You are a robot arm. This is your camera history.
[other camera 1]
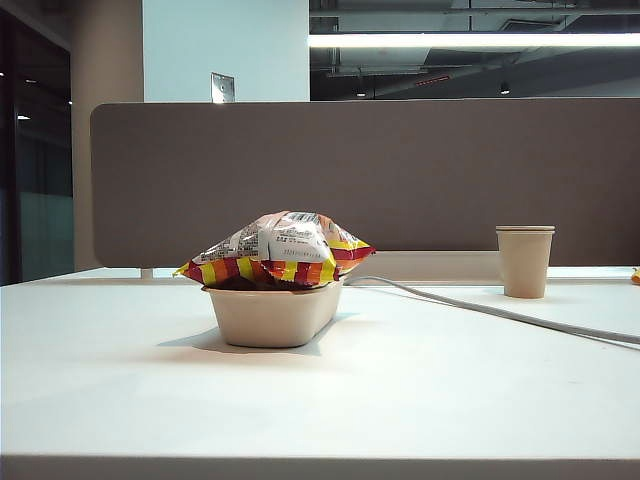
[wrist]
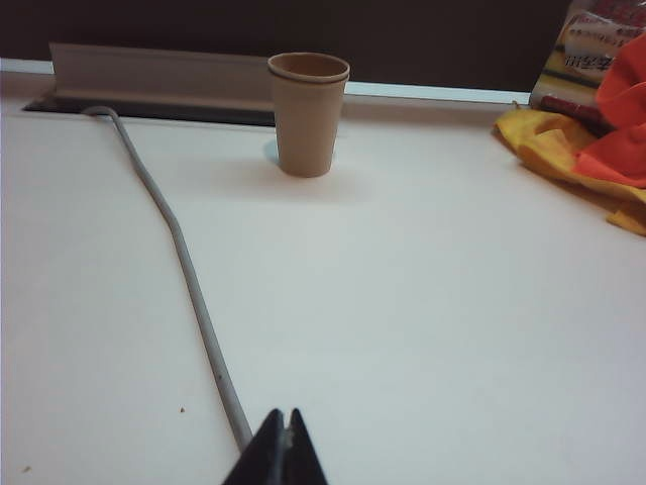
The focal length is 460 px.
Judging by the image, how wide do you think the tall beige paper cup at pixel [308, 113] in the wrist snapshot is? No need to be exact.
Roughly 6 centimetres
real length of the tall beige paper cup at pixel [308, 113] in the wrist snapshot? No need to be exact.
Roughly 12 centimetres
